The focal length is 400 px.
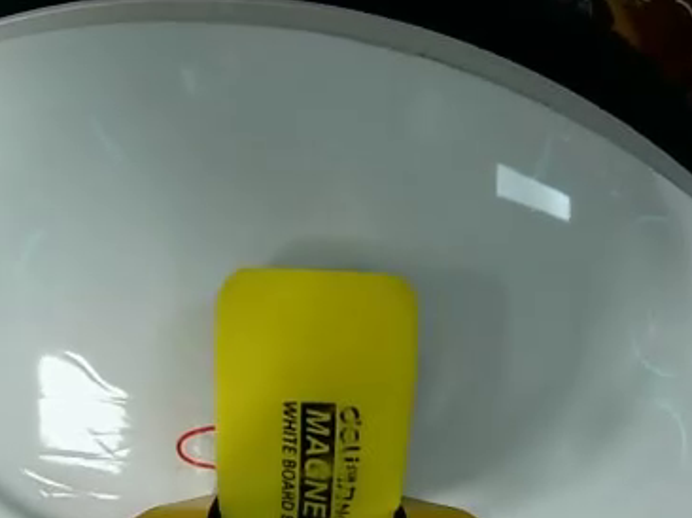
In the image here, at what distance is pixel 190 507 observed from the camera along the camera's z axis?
0.08 meters

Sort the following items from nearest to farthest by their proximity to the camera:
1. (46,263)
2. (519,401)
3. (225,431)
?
(225,431), (46,263), (519,401)

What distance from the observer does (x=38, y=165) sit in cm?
11.1

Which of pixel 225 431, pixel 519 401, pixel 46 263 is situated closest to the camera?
pixel 225 431

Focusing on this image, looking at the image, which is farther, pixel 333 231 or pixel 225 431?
pixel 333 231

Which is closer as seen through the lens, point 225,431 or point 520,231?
point 225,431

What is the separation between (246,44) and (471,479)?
17.6 cm

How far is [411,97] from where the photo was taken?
0.13m

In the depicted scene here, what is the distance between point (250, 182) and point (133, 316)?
0.184 ft

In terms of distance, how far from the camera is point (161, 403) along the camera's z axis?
0.11 metres

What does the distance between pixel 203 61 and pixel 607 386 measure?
0.20 m

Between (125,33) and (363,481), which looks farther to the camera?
(125,33)

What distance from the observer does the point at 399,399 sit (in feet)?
0.28

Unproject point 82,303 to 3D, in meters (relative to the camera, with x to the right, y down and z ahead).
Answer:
(-0.085, 0.011, 0.109)

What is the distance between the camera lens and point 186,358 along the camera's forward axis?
112 mm

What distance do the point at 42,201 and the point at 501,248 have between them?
162 millimetres

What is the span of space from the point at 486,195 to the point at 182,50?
0.12 meters

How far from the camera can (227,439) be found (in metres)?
0.08

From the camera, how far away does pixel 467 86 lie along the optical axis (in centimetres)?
13.9

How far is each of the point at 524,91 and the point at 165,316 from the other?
0.16 meters

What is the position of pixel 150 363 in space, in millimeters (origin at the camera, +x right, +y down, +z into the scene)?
(-61, 31, 110)

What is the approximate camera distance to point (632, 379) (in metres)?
0.14

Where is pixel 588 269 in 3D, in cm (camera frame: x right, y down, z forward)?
(9.8, 0.0, 14.0)
